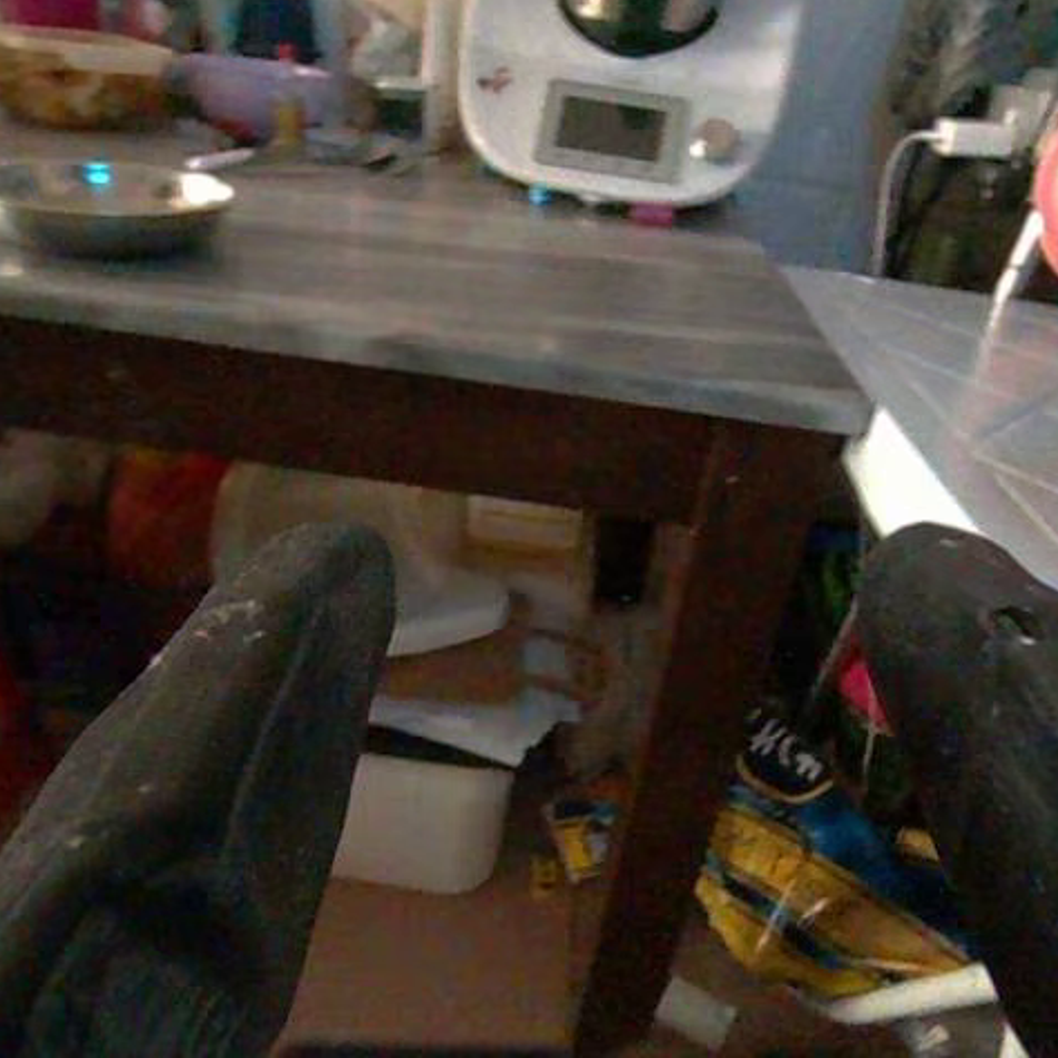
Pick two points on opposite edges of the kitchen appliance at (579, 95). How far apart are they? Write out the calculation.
Actual span ≈ 27.0 cm
Edges: (460, 95), (784, 95)
Span in the image = 784 − 460 = 324 px
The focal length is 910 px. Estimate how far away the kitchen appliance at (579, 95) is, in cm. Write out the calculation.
Depth = focal length × actual span ÷ span in the image = 910 × 27.0 ÷ 324 = 75.8 cm
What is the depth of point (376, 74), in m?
0.892
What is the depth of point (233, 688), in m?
0.065
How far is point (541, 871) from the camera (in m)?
0.991
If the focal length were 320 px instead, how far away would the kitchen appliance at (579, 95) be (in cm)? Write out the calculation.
Depth = focal length × actual span ÷ span in the image = 320 × 27.0 ÷ 324 = 26.7 cm
